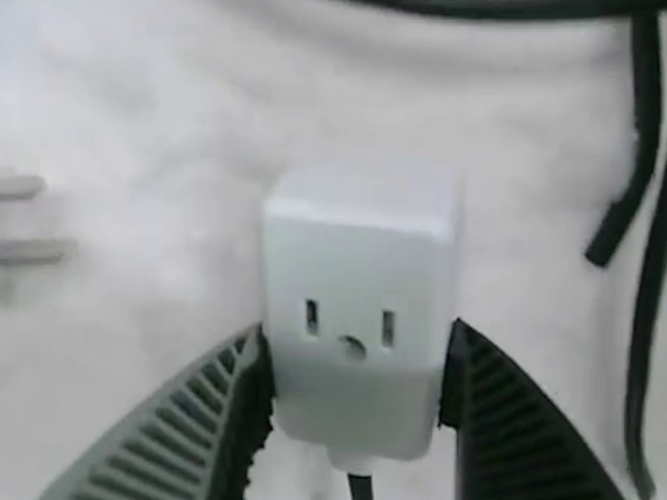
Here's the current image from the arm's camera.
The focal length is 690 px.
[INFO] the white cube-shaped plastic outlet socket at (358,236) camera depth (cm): 10
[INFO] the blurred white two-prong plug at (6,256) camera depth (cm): 12
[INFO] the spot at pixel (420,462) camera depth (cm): 15
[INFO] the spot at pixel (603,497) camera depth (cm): 9
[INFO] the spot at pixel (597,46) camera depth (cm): 11
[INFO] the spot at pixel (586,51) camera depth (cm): 11
